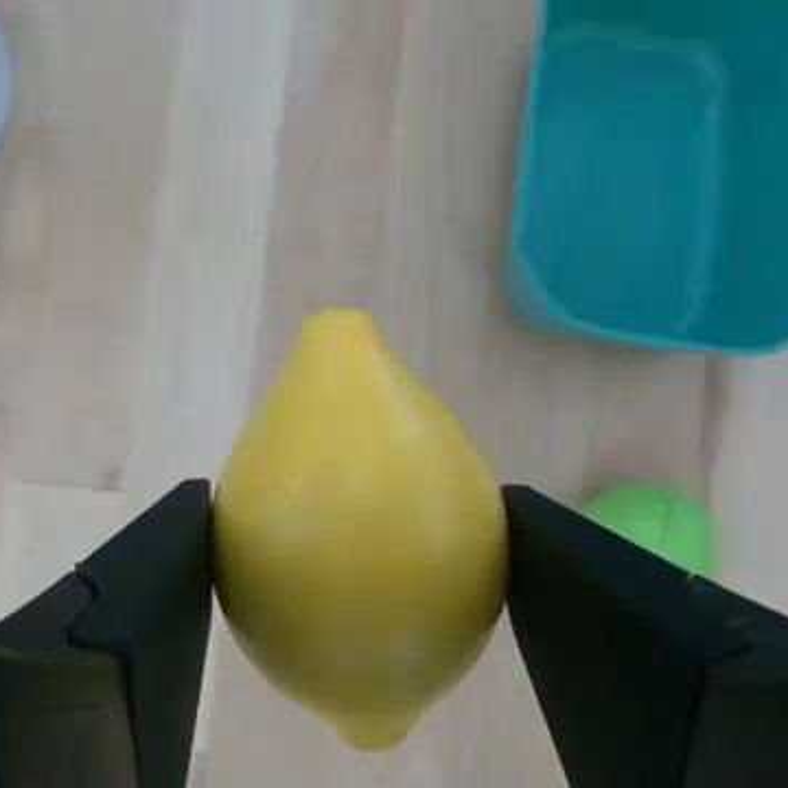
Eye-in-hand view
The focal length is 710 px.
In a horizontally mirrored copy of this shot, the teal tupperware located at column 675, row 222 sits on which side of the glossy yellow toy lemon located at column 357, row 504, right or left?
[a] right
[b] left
b
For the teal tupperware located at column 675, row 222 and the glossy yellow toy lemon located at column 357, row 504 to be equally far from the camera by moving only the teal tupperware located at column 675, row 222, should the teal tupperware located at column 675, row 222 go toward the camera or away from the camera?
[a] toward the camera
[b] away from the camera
a
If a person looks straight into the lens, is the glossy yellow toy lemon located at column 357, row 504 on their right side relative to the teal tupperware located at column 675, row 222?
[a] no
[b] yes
b
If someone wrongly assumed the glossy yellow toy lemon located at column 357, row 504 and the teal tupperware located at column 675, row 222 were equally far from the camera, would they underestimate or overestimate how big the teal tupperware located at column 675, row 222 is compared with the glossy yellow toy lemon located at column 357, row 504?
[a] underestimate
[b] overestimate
a
